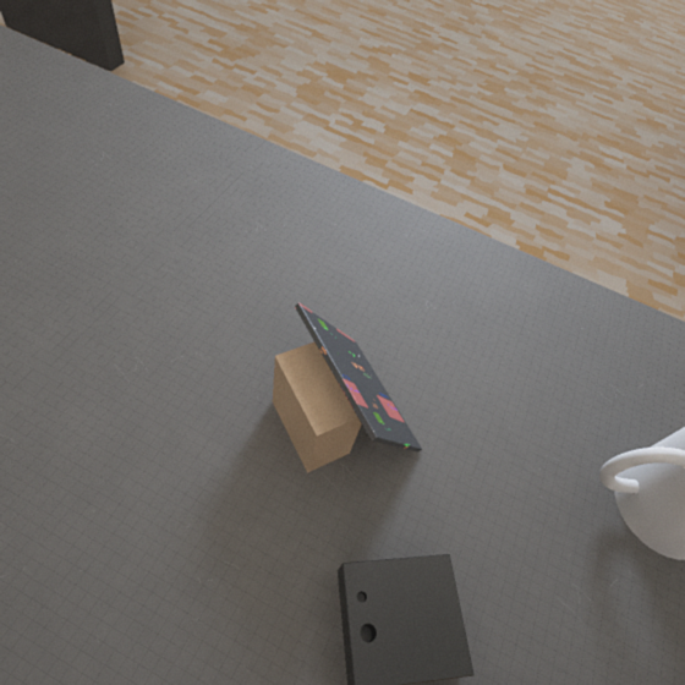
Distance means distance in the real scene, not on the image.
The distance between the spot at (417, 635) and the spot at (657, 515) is 19 cm.
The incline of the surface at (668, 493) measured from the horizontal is 90°.
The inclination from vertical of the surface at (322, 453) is 0°.
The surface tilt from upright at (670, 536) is 0°.
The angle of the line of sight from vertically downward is 34°.
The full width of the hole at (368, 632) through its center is 1 cm.
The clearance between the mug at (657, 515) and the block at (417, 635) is 12 cm.
